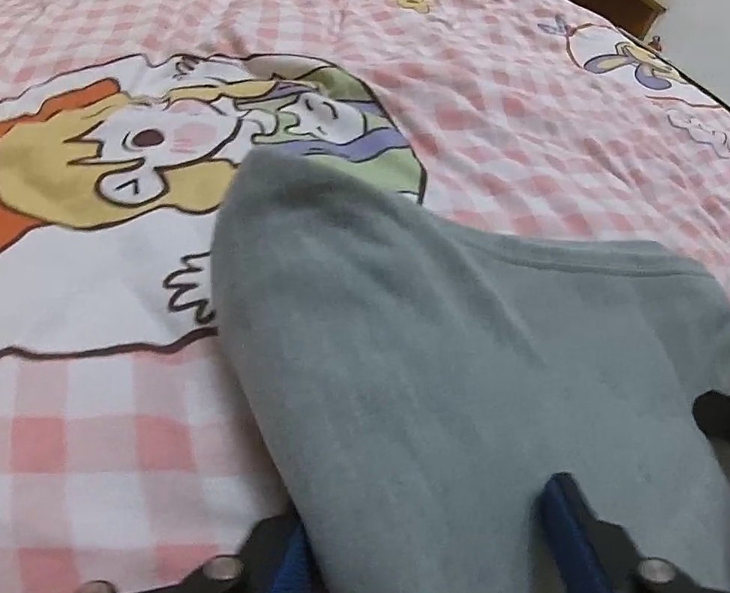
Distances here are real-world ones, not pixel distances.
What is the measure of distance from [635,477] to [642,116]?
474 millimetres

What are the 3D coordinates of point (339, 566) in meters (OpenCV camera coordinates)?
(-0.008, 0.060, 0.090)

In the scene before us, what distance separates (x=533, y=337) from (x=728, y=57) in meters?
2.091

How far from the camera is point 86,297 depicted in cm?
13.5

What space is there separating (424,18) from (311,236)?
18.21 inches

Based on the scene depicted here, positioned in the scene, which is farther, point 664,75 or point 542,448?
point 664,75

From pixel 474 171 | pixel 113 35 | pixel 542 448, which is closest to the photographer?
pixel 542 448

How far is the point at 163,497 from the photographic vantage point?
0.310ft

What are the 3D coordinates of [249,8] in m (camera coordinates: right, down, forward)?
(-0.115, -0.268, 0.356)

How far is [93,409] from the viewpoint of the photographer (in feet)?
0.353

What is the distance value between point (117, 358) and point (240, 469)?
52mm

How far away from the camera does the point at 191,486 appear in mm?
99

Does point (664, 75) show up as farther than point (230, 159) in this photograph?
Yes

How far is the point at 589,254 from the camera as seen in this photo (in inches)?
6.85

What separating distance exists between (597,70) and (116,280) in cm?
64.4

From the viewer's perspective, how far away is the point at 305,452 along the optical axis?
0.335 feet

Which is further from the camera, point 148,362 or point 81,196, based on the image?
point 81,196

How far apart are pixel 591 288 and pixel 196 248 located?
15.1 cm

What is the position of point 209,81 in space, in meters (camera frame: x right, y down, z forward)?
(-0.109, -0.147, 0.275)

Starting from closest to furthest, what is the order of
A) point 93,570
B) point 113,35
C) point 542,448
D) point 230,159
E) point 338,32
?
point 93,570 < point 542,448 < point 230,159 < point 113,35 < point 338,32

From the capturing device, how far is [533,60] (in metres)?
0.495

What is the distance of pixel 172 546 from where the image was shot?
89 millimetres

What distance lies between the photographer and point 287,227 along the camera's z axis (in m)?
0.133
